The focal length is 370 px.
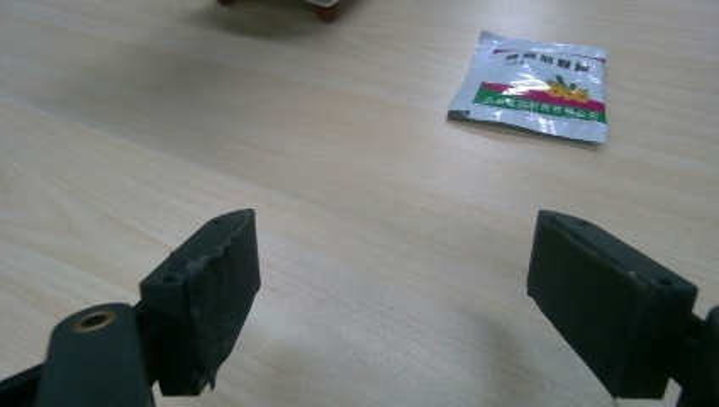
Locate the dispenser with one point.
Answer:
[326, 9]

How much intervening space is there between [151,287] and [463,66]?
0.201m

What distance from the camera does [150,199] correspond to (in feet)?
0.510

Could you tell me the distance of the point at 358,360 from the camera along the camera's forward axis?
0.360ft

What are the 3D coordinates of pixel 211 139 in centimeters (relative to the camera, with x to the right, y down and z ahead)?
(-7.2, -3.1, 17.9)

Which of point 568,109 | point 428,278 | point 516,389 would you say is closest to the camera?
point 516,389

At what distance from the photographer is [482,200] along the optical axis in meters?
0.147

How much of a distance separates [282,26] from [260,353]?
0.223m

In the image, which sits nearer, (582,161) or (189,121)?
(582,161)

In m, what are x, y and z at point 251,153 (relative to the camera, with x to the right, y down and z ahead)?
(-0.050, -0.023, 0.171)

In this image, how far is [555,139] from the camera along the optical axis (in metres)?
0.169

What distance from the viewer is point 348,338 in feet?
0.375

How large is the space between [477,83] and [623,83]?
79mm

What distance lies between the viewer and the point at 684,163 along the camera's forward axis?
15.6 cm

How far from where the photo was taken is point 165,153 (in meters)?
0.174

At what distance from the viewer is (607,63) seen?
0.686 ft

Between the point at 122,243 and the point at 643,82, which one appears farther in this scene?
the point at 643,82

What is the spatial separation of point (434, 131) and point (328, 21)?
136mm
